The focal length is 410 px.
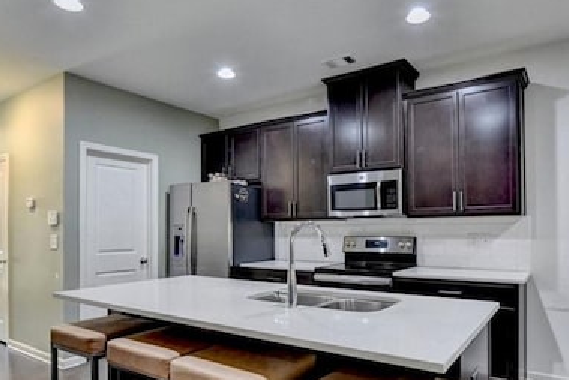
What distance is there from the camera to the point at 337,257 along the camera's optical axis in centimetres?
428

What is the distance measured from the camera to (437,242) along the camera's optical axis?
361 cm

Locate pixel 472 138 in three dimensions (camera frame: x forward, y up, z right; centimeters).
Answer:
(320, 41, 152)

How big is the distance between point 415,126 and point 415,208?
2.31ft

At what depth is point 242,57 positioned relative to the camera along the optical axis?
3.80 meters

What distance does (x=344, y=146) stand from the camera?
393 centimetres

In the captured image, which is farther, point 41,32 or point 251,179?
point 251,179

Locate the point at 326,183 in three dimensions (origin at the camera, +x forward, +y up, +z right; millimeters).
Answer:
(4145, 47, 445)

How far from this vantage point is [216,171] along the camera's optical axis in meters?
5.26

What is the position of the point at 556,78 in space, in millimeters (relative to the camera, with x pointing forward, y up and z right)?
(3167, 891, 2195)

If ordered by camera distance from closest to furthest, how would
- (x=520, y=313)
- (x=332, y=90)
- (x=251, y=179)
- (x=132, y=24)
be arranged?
(x=520, y=313) → (x=132, y=24) → (x=332, y=90) → (x=251, y=179)

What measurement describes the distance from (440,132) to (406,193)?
58 cm

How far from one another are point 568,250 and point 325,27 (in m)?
2.55

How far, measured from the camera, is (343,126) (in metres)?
3.97

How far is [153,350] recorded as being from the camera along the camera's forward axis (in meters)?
1.77

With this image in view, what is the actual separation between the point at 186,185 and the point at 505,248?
3335 mm

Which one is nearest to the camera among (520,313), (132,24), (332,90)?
(520,313)

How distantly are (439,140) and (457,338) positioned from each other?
2.44 metres

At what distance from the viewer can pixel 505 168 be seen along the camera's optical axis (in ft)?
9.90

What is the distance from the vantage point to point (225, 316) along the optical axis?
169 centimetres

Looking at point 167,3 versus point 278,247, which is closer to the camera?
point 167,3

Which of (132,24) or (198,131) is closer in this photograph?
(132,24)

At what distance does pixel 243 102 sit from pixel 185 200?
1359 millimetres
